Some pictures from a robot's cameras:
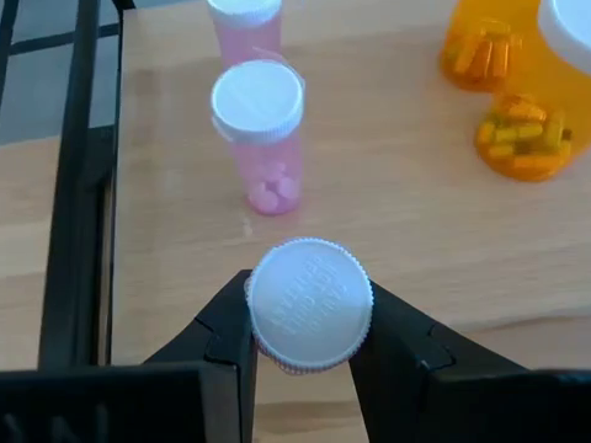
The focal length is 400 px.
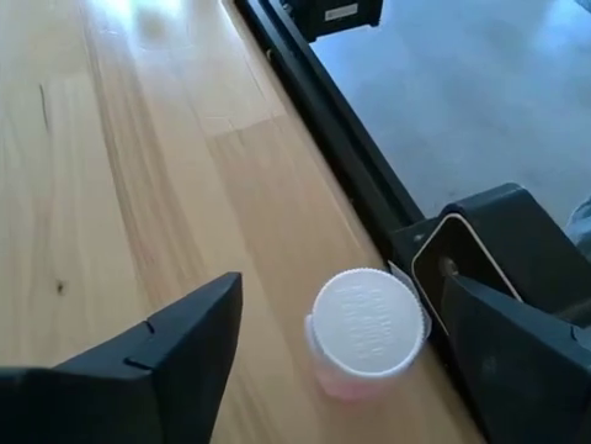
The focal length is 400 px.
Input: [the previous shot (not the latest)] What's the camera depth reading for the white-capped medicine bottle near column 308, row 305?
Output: 8.7 cm
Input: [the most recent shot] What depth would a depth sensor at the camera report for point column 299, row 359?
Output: 14.9 cm
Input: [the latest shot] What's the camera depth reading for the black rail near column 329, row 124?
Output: 21.0 cm
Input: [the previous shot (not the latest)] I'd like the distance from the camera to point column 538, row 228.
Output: 16.6 cm
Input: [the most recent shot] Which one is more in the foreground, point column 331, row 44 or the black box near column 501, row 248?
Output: The black box near column 501, row 248
